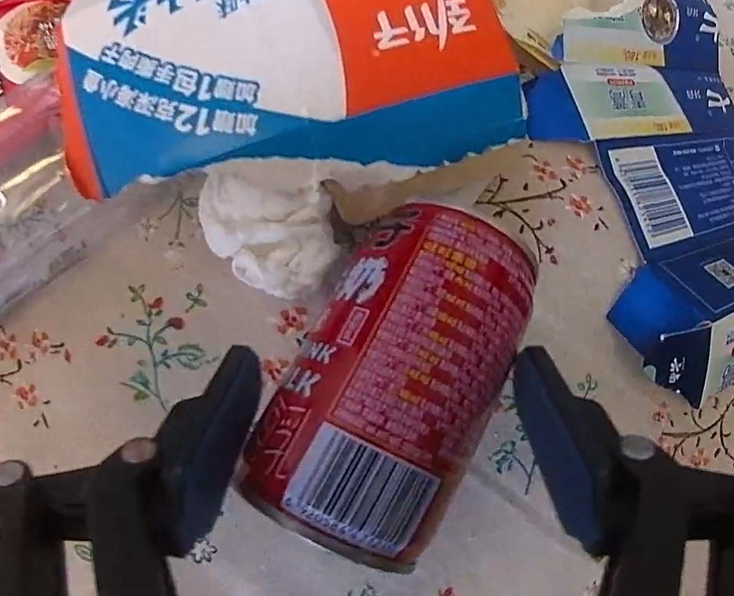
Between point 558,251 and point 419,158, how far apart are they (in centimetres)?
7.1

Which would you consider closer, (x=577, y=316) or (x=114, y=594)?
(x=114, y=594)

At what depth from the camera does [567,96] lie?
0.573ft

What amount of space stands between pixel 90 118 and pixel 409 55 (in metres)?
0.087

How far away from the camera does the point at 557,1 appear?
196mm

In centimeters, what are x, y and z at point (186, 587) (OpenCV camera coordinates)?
(-5.6, 9.2, 12.0)

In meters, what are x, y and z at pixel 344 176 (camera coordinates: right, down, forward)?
(-0.006, -0.032, 0.124)

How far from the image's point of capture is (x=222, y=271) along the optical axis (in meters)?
0.154

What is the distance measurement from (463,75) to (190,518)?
0.126 metres

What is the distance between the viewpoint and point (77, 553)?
0.118 metres

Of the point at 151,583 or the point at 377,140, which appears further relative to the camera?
the point at 377,140

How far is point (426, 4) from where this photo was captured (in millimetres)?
115

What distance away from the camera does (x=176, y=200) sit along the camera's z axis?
0.527 ft

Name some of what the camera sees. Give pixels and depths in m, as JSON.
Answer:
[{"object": "crumpled tissue", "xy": [271, 229], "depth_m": 0.131}, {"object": "red can", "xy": [399, 384], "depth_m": 0.098}]

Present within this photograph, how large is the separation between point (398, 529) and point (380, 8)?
128 mm

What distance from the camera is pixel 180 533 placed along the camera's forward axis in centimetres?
6.9

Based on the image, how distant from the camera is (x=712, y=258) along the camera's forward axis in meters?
0.159

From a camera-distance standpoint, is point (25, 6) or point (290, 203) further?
point (25, 6)
